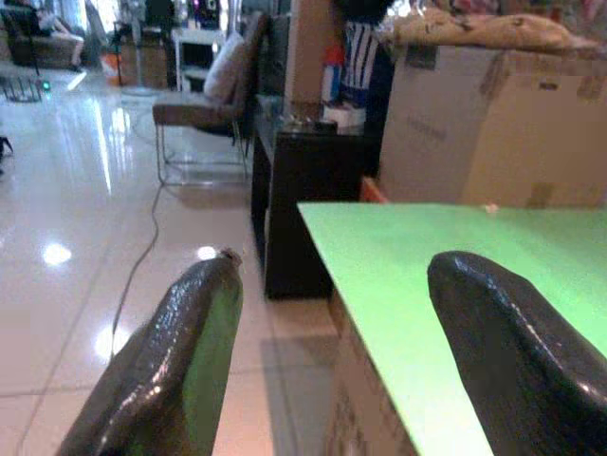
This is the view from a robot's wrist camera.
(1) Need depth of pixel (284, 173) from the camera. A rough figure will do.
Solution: ~982 millimetres
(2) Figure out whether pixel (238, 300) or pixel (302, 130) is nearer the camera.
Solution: Pixel (238, 300)
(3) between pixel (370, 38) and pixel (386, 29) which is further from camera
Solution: Pixel (370, 38)
